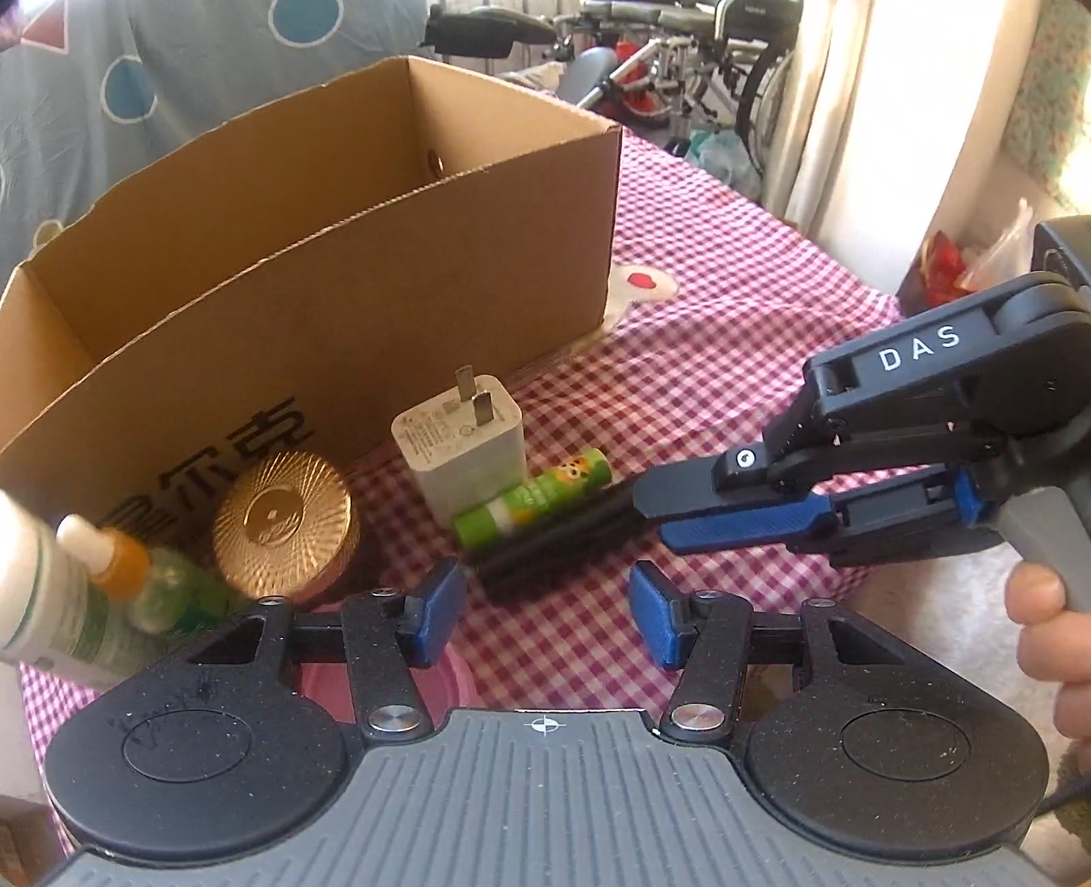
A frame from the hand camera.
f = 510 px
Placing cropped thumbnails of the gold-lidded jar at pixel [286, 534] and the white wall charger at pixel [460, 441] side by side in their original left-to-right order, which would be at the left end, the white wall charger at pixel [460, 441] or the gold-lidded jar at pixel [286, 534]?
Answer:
The gold-lidded jar.
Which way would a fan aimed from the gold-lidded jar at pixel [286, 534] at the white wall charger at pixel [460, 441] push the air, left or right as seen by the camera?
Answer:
Right.
